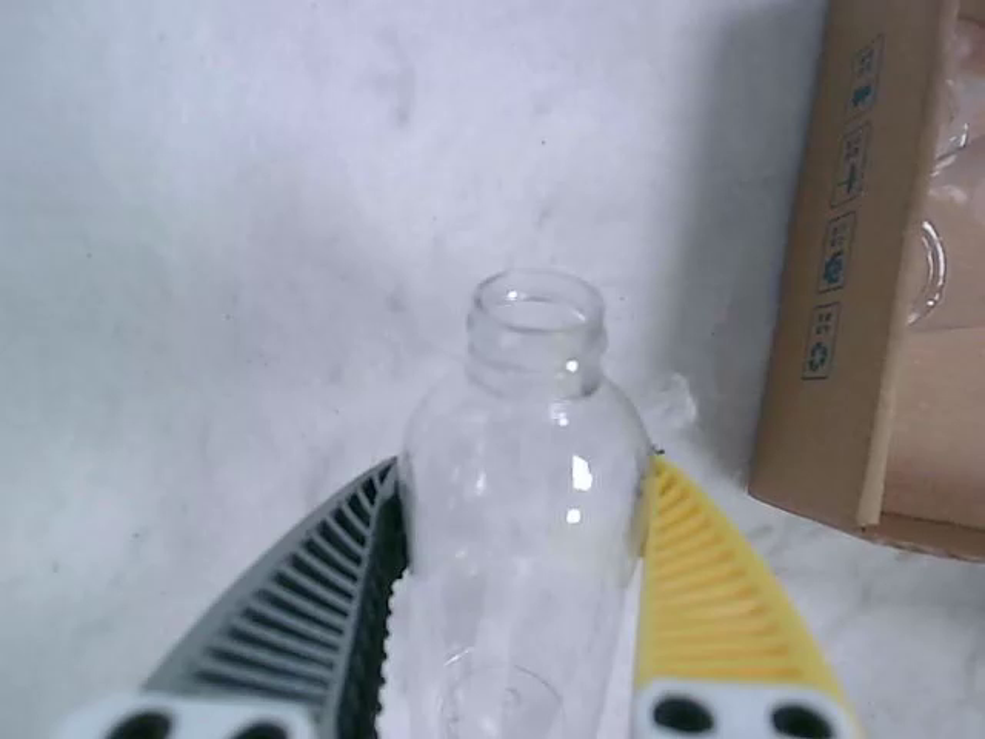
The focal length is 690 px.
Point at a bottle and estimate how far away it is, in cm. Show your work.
Position in the image: (548, 499)
Opposite edges: (407, 504), (636, 504)
Apparent span = 636 - 407 = 229 px
Actual span ≈ 3.9 cm
Distance = focal length × actual span / apparent span = 690 × 3.9 / 229 = 11.8 cm
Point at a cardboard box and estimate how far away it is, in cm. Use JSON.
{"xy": [870, 445], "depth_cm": 14.1}
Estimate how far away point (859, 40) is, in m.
0.176
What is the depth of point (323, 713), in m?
0.078
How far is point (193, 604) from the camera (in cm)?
18.2
